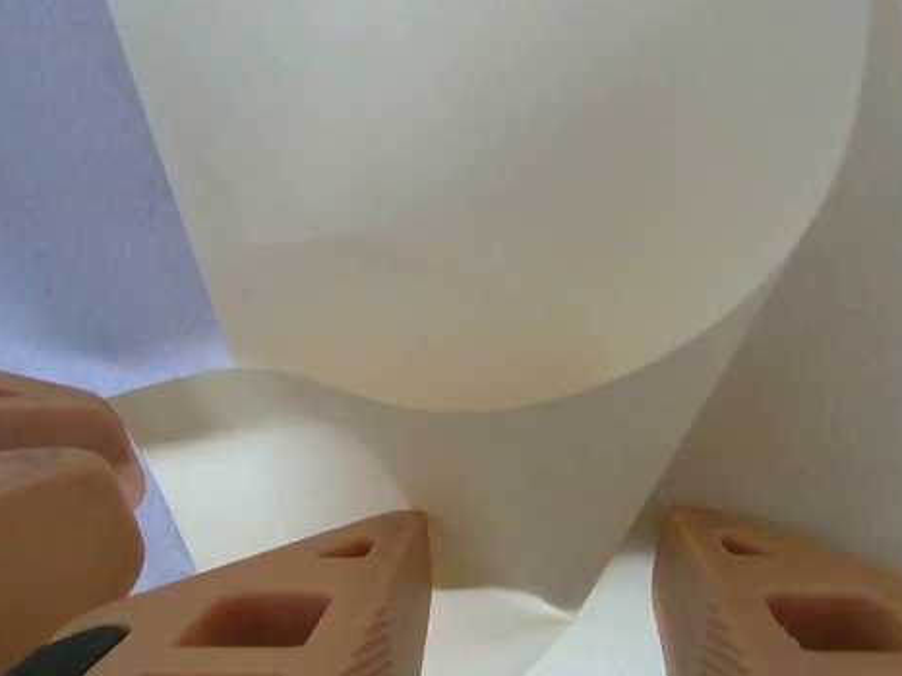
end effector line-up move for the paper seen at (498, 80) (metres) = 0.006 to the left, then 0.053 up
jaw tips to the paper seen at (498, 80) forward along the gripper's axis (metres) = 0.018
